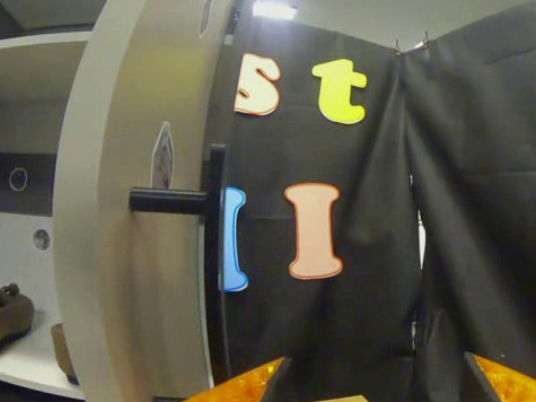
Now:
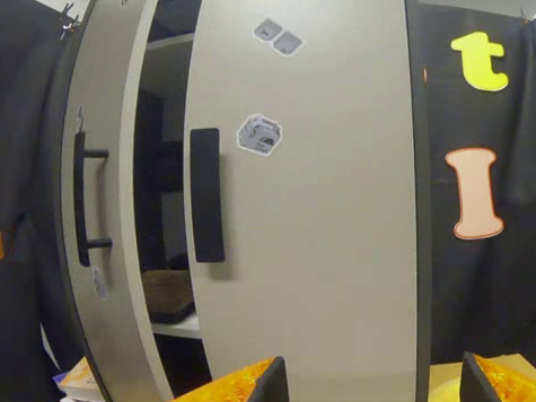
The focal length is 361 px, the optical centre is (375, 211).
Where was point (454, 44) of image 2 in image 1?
[315, 70]
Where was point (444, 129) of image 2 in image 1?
[287, 161]
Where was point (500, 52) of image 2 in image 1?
[362, 83]
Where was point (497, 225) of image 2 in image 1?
[335, 265]
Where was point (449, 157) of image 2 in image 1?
[289, 192]
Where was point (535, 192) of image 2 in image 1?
[379, 233]
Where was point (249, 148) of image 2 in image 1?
moved
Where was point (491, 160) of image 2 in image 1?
[334, 198]
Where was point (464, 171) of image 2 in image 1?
[303, 207]
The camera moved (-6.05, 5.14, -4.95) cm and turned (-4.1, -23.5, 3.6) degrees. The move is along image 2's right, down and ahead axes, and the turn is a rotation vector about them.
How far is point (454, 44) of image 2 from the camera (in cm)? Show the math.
Same point in image 1: (315, 70)
Lens distortion: too large to triangulate
Estimated depth ≈ 115.1 cm
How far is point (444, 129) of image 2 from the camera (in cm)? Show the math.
Same point in image 1: (287, 161)
Lens distortion: too large to triangulate
Estimated depth ≈ 112.0 cm
